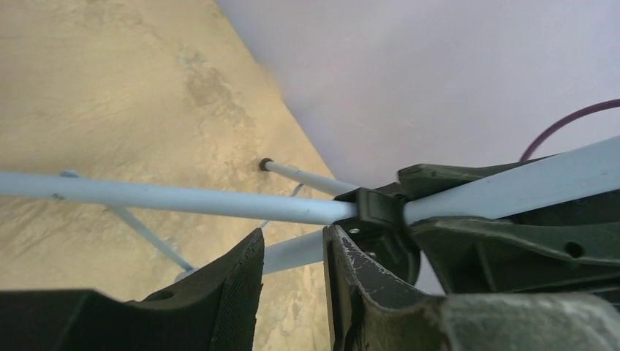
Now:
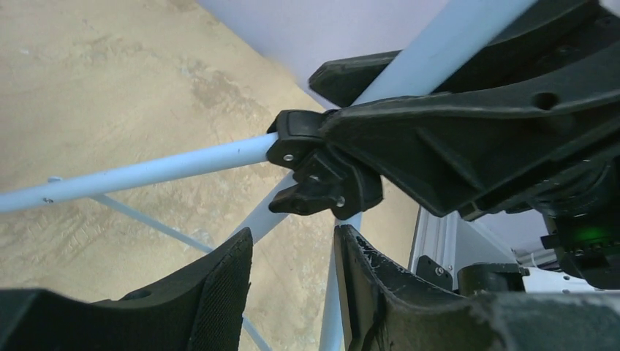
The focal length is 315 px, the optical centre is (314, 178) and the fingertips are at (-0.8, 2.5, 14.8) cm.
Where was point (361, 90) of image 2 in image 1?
[435, 191]
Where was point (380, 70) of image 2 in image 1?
[459, 183]
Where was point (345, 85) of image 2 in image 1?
[426, 184]
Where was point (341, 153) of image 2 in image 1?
[404, 241]
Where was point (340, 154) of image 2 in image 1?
[403, 242]
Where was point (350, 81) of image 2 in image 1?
[432, 183]
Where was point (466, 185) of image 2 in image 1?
[484, 284]
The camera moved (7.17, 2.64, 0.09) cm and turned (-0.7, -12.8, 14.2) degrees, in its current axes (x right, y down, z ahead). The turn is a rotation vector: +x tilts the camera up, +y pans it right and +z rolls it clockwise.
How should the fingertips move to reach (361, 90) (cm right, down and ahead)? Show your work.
In image 1: (435, 191)
Lens distortion: small
With the camera's turn undone = (435, 191) rotated by (0.7, 12.8, -14.2) degrees = (523, 145)
Parallax in x = 523 - 361 = 162 px
Pixels from centre = 523 - 314 = 209 px
Depth = (focal length * move right - pixels from centre * move ahead) / parallax = (315 * 7.17 - 209 * 0.09) / 162 = (2258.55 - 18.81) / 162 = 2239.74 / 162 = 13.8 cm
Right of the camera = (x - centre x) * depth / focal length = (361 - 314) * 13.8 / 315 = 2.1 cm
Down from the camera = (y - centre y) * depth / focal length = (90 - 178) * 13.8 / 315 = -3.9 cm
From the fingertips = (right, down, depth) - fingertips = (2.1, -3.9, 13.8) - (-0.8, 2.5, 14.8) = (2.9, -6.4, -1.0) cm
If I closed now, would that point be between the fingertips? no
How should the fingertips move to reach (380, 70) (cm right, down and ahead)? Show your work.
In image 1: (459, 183)
Lens distortion: small
With the camera's turn undone = (459, 183) rotated by (0.7, 12.8, -14.2) degrees = (551, 129)
Parallax in x = 551 - 380 = 171 px
Pixels from centre = 551 - 314 = 237 px
Depth = (focal length * move right - pixels from centre * move ahead) / parallax = (315 * 7.17 - 237 * 0.09) / 171 = (2258.55 - 21.33) / 171 = 2237.22 / 171 = 13.1 cm
Right of the camera = (x - centre x) * depth / focal length = (380 - 314) * 13.1 / 315 = 2.7 cm
Down from the camera = (y - centre y) * depth / focal length = (70 - 178) * 13.1 / 315 = -4.5 cm
From the fingertips = (right, down, depth) - fingertips = (2.7, -4.5, 13.1) - (-0.8, 2.5, 14.8) = (3.5, -7.0, -1.7) cm
If I closed now, would that point be between the fingertips? no
